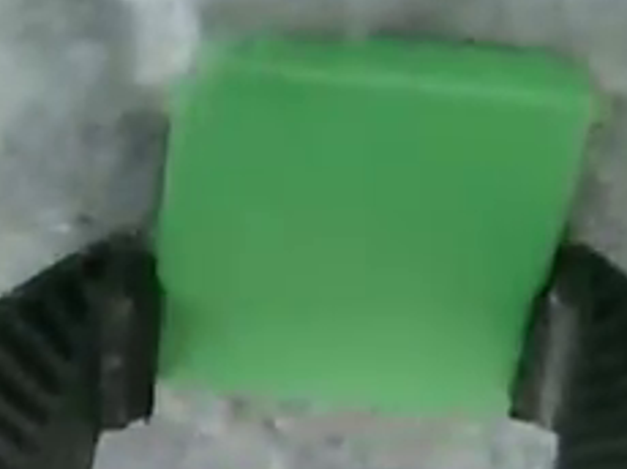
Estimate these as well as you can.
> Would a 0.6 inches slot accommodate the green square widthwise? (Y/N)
N.
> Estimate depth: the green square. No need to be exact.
4 inches.
